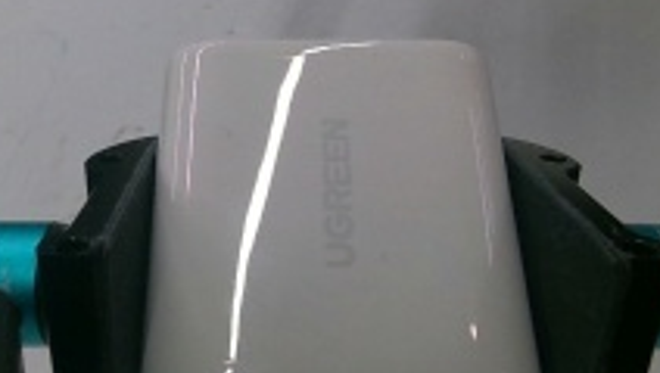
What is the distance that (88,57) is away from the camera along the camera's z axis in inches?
13.20

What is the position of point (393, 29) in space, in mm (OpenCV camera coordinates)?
(26, -65, 283)

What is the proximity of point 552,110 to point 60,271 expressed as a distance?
20.4cm

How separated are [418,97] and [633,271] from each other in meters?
0.03

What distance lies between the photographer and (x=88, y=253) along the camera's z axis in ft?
0.20

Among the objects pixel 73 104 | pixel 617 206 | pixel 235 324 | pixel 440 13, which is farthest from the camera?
pixel 73 104

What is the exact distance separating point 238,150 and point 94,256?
0.03m

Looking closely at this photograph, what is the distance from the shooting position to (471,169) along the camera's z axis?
0.08 metres

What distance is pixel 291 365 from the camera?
72 millimetres

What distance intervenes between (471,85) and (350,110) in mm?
16

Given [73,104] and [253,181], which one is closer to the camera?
[253,181]

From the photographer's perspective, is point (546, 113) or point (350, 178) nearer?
point (350, 178)

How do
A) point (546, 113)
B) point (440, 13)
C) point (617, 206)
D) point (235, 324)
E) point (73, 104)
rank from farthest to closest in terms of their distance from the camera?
point (73, 104) → point (440, 13) → point (546, 113) → point (617, 206) → point (235, 324)

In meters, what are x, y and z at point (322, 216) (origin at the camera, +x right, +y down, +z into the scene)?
(-0.001, 0.003, 0.077)

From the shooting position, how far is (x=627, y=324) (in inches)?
2.60

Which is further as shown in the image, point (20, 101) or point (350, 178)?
point (20, 101)

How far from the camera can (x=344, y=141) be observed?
0.08 meters

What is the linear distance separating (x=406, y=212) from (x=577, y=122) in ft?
0.56

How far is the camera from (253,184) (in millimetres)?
78

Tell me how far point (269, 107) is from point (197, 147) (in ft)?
0.03

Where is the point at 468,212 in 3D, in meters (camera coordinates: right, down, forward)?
(0.016, 0.003, 0.079)

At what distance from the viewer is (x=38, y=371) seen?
22.6 cm

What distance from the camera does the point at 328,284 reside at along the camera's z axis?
0.244 ft
